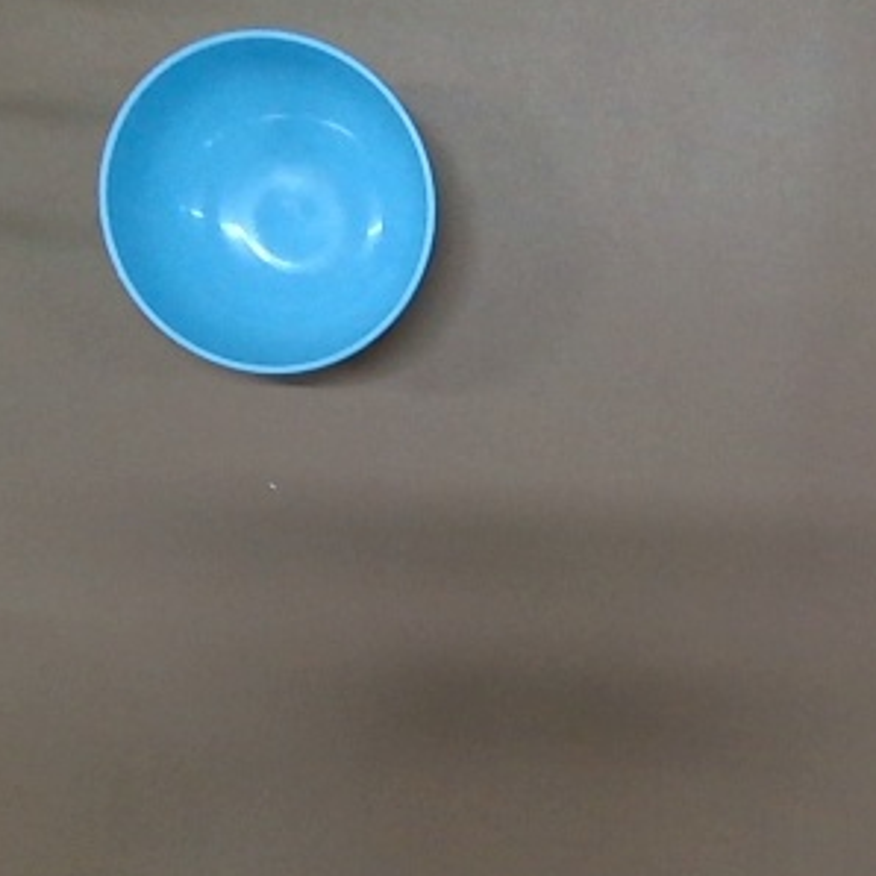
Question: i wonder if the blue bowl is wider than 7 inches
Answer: No

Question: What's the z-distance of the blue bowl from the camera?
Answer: 19.4 inches

